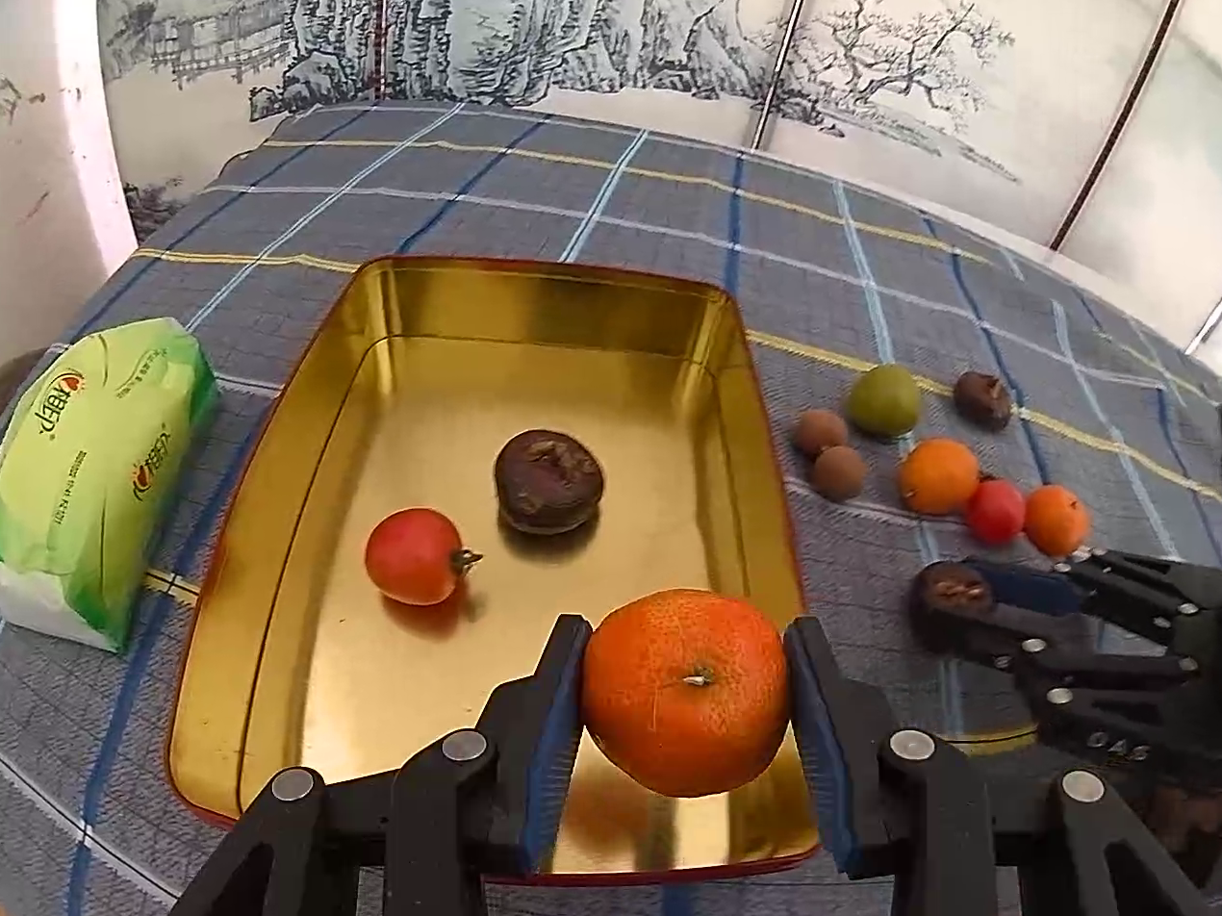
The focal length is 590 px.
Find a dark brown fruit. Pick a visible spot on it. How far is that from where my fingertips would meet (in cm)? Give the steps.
Where the fingertips would meet: pixel (688, 636), depth ≈ 13.1 cm
Dark brown fruit: pixel (547, 472), depth ≈ 20.6 cm
Ahead = object depth − fingertip depth = 20.6 − 13.1 = 7.5 cm
Right of the fingertips ≈ -5.0 cm
Down from the fingertips ≈ -3.8 cm
Distance = √(ahead² + right² + down²) = √(7.5² + (-5.0)² + (-3.8)²) = 9.8 cm
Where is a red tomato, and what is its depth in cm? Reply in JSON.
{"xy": [418, 559], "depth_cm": 17.1}
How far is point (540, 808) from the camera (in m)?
0.069
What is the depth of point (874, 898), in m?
0.154
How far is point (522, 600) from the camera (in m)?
0.200
